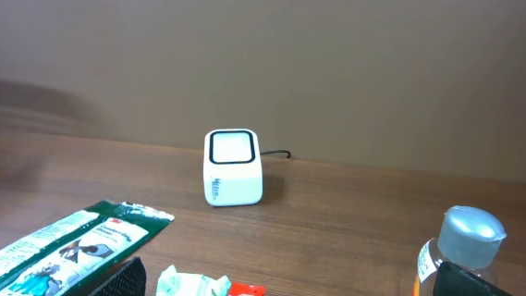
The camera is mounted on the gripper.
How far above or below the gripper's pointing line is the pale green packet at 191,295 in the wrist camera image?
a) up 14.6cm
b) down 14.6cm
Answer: b
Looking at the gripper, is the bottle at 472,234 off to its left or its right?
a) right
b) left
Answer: a
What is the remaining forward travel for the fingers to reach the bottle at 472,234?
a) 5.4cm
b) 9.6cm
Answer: a
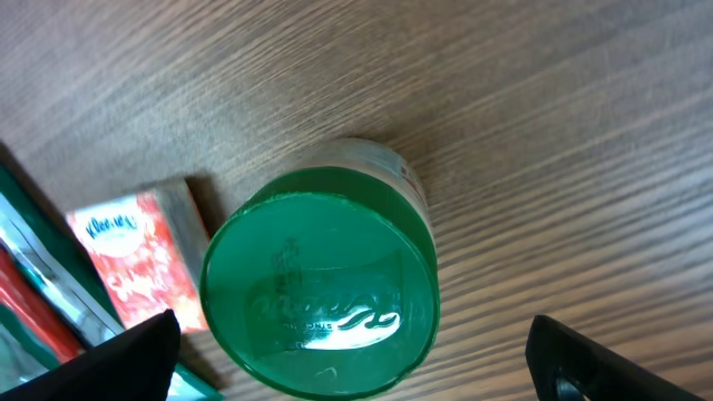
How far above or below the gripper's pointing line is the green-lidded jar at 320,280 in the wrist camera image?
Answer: Up 1.2cm.
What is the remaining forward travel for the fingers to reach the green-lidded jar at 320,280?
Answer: 0.6cm.
